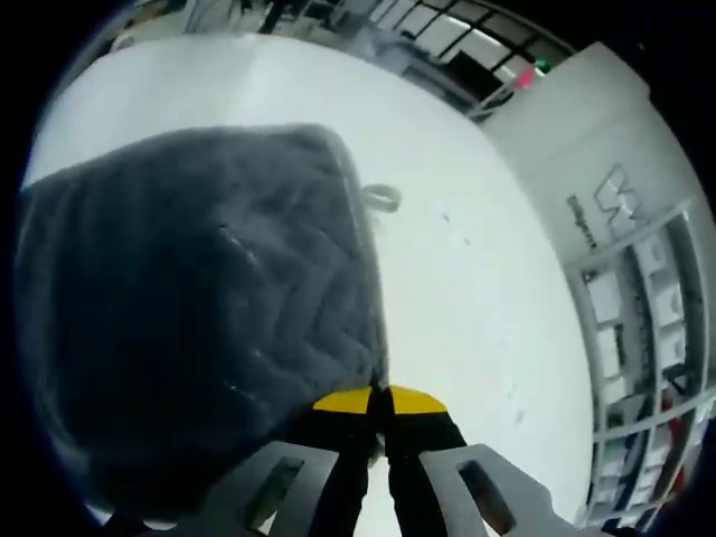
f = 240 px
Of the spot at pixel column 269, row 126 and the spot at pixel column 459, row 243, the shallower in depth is the spot at pixel column 269, row 126.
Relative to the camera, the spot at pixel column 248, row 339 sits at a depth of 9.6cm.
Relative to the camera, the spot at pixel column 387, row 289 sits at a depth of 16.4cm.
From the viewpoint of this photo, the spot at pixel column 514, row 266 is 31.3cm away.
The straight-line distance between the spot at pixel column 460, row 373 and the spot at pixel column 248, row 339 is 15.6cm.
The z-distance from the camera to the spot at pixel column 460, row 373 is 17.2cm.
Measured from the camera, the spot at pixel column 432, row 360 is 16.2cm away.
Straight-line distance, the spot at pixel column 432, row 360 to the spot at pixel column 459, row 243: 13.5cm.
